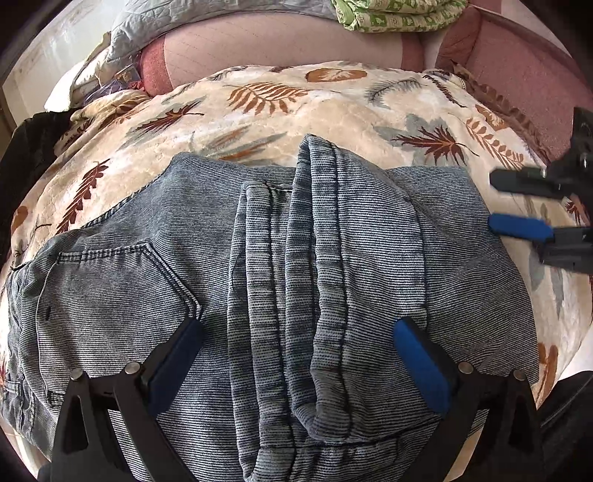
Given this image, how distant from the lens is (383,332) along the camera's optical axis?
0.098 meters

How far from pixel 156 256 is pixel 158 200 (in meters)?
0.048

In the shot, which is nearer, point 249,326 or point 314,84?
point 249,326

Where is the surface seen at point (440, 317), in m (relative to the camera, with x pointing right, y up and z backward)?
(0.078, -0.033, -0.101)

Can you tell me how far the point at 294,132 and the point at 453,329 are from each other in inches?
8.65

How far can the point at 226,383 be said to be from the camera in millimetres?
91

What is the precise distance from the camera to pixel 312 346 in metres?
0.095

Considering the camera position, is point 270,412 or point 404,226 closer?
point 270,412

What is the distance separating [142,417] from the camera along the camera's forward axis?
41 mm

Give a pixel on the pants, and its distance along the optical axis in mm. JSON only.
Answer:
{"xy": [296, 281], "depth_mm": 109}

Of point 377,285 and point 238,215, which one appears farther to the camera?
point 238,215

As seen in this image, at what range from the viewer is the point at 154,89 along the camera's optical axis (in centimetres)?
38.5

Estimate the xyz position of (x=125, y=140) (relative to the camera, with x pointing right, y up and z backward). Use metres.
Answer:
(-0.268, 0.180, -0.250)

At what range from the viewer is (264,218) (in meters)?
0.124

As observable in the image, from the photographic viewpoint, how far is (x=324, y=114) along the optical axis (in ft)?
0.683

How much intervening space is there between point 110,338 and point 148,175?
0.567ft

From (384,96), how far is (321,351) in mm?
359

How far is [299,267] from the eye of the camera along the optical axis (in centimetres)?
11.2
